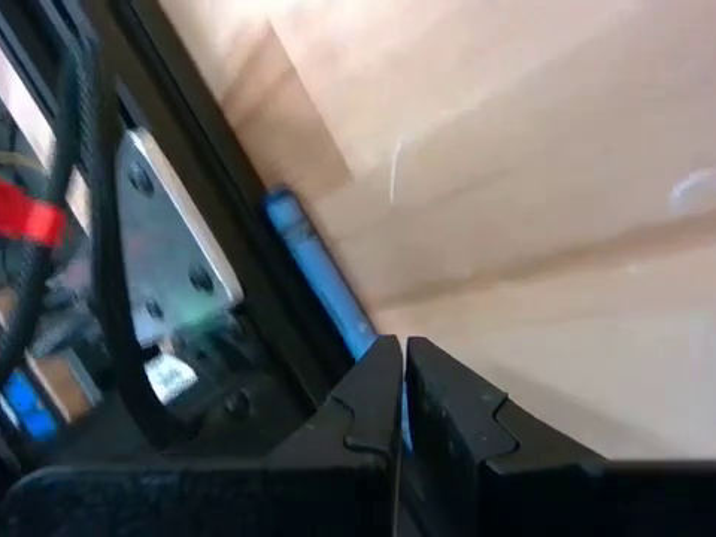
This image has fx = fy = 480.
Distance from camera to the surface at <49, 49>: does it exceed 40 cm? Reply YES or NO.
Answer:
NO
